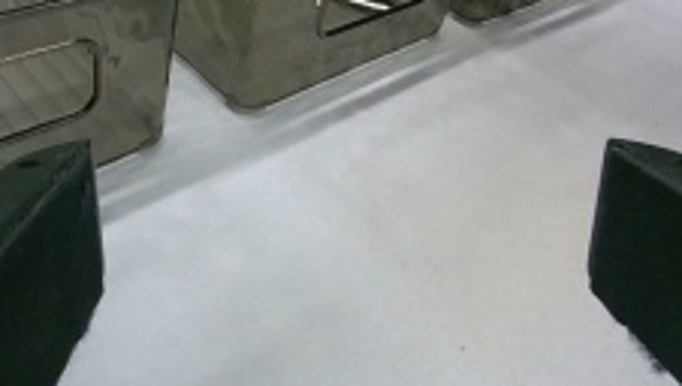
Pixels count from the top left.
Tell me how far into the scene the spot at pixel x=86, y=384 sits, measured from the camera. 0.184 m
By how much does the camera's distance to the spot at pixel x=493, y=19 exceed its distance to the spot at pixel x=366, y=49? 0.085 m
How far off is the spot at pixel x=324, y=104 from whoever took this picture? 0.301 m
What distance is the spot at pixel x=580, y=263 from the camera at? 0.270 m
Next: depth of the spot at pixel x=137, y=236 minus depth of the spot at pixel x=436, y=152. -0.074 m
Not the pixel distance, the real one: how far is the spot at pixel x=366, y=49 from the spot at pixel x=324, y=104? 0.038 m
